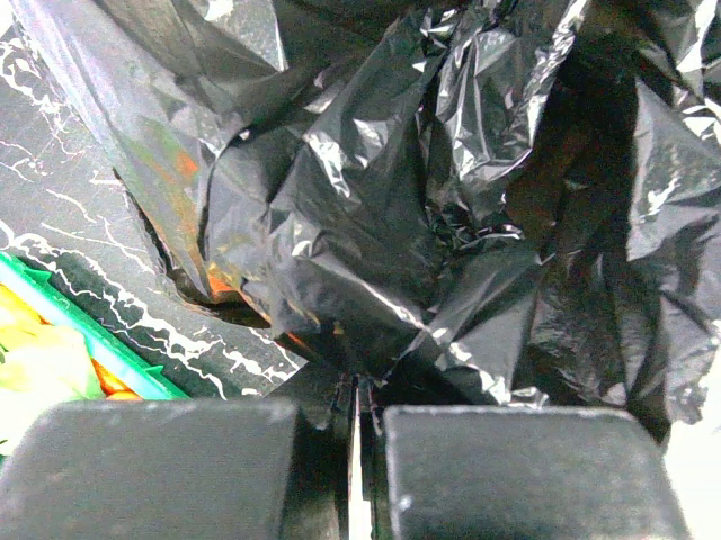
Say the depth of the spot at pixel (91, 393). Round it.
=> 30 cm.
What distance is the spot at pixel (107, 474) from the camera at? Round it.
=> 3 cm.
If you stretched a string from the spot at pixel (136, 311) straight to the spot at pixel (37, 404), how long would it be? Round it.
=> 10 cm.
How far is the spot at pixel (236, 419) from the spot at pixel (107, 474)? Round it.
=> 1 cm.
camera to the spot at pixel (236, 419) distance pls
Round it.
=> 4 cm.
Tell me if the spot at pixel (92, 320) is nearer to the camera than 14 cm.
=> Nope.
At what distance from the camera does the spot at pixel (136, 311) appear? Round it.
=> 36 cm.
How long would a straight line from the spot at pixel (91, 393) to the spot at pixel (92, 320) be? Round it.
=> 8 cm.
